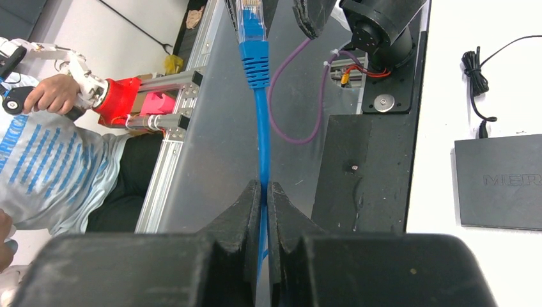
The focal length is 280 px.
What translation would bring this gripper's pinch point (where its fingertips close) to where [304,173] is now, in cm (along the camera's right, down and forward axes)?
(6.2, 1.6, 31.4)

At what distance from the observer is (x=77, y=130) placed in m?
0.91

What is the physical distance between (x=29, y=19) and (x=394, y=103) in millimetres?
2140

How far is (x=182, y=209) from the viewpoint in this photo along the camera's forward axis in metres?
0.61

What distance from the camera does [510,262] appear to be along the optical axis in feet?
0.95

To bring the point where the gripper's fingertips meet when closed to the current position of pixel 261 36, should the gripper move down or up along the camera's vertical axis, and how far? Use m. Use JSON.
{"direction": "up", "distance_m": 0.074}

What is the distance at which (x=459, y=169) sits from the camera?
0.32 meters

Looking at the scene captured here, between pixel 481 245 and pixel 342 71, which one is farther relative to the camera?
pixel 342 71

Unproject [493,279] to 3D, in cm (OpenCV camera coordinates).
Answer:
(24.1, 13.5, 29.4)

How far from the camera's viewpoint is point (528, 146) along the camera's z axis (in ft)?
0.96

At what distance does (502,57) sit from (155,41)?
7.776 feet

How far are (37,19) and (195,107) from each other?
1687mm

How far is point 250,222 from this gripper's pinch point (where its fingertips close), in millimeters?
61

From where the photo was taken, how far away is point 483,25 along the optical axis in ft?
1.23

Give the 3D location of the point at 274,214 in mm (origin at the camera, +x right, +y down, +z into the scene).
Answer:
(2, 21, 96)

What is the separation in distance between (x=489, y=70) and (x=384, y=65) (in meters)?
0.13

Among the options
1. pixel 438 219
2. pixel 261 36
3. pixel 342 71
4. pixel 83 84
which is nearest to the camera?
pixel 261 36

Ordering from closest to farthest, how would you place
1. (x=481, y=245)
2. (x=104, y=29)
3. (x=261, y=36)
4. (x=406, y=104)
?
1. (x=261, y=36)
2. (x=481, y=245)
3. (x=406, y=104)
4. (x=104, y=29)

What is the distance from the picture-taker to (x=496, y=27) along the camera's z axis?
0.37 m

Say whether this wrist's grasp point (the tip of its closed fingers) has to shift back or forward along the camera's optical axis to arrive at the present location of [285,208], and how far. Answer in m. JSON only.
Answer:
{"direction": "back", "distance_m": 0.047}

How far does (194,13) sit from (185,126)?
2069 mm

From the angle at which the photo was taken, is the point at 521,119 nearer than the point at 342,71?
Yes

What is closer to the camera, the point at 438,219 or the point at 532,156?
the point at 532,156

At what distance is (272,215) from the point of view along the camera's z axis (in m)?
0.10

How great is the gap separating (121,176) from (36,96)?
330 millimetres

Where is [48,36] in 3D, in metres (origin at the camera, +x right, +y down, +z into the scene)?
(-1.354, -0.716, 1.686)

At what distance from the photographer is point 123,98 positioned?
84.3 centimetres
